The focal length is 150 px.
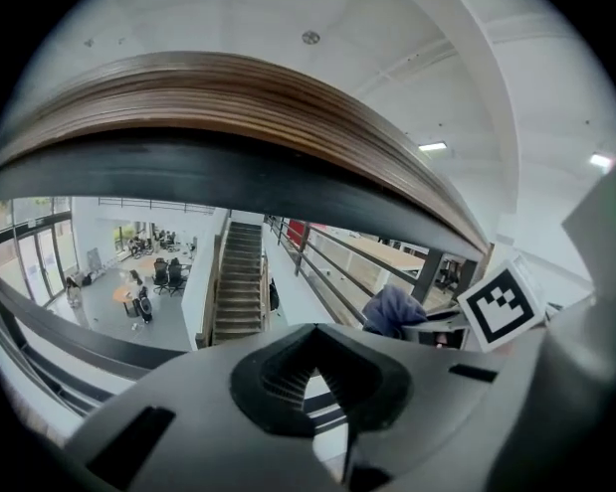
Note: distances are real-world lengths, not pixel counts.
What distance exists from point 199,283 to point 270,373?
3254mm

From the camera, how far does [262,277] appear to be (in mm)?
4551

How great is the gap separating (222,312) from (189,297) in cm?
175.7

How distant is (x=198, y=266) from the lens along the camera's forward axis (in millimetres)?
2523

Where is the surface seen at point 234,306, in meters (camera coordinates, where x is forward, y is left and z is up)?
(3.755, 2.029, -1.654)

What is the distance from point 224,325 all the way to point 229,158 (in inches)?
170.80

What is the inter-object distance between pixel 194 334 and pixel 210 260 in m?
1.778

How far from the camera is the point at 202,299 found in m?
2.719

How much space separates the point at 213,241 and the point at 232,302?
174.6 cm

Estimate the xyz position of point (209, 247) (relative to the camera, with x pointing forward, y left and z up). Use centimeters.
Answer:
(325.0, 234.0, -3.8)

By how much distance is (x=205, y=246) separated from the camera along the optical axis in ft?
9.597

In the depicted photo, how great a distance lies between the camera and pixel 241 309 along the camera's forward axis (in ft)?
12.367

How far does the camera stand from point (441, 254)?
463 mm

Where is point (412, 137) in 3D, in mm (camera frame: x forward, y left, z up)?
(2827, -2582, 2756)

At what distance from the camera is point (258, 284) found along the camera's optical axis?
14.482 feet

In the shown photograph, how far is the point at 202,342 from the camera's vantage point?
2.216 m

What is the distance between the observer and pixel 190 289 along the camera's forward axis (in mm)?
2119
